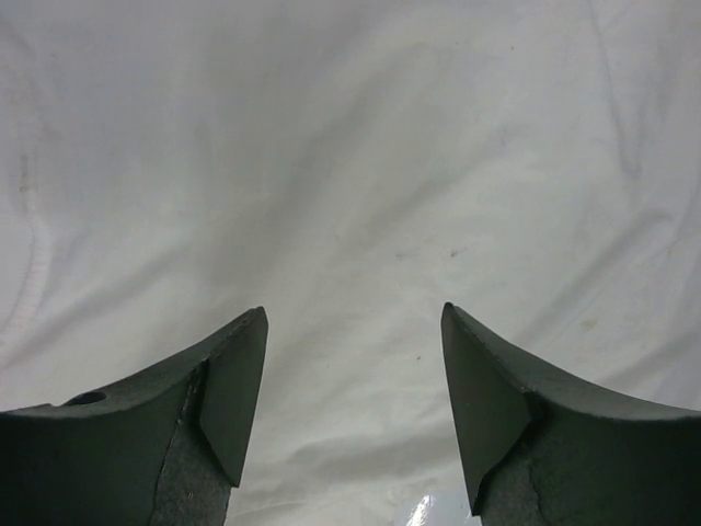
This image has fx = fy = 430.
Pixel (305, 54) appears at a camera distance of 21 cm.
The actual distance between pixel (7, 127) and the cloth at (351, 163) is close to 15 cm.
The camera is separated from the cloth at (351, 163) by 23 cm.
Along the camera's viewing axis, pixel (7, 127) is 18 cm out.
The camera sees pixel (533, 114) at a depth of 26 cm.
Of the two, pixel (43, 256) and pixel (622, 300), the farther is pixel (622, 300).
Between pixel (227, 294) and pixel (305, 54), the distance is 13 cm.
